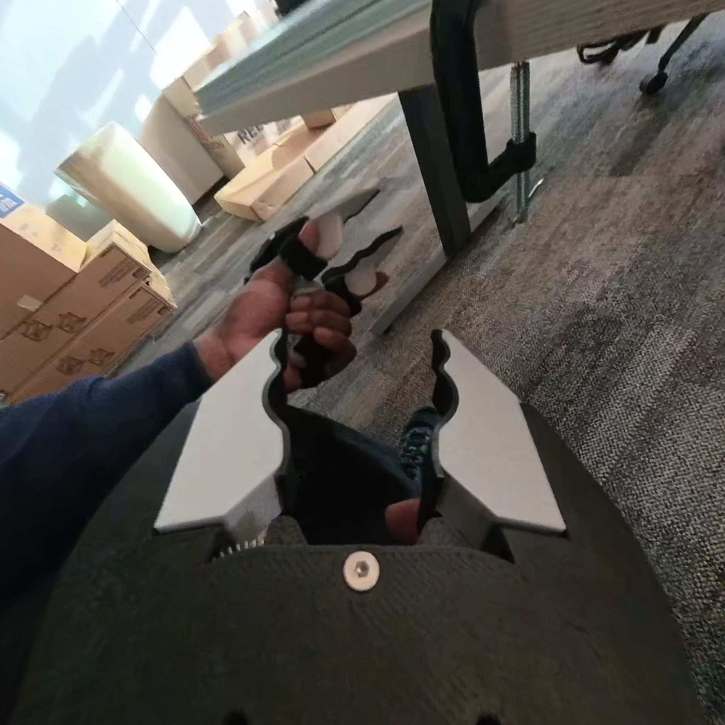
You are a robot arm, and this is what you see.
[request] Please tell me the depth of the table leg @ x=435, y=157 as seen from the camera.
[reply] Roughly 82.9 cm from the viewpoint.
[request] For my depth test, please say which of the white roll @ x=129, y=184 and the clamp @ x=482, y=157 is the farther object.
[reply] The white roll sits farther back.
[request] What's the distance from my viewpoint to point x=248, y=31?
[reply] 220.3 cm or so.
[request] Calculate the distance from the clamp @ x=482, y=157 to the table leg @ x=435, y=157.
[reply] About 75.1 cm apart.
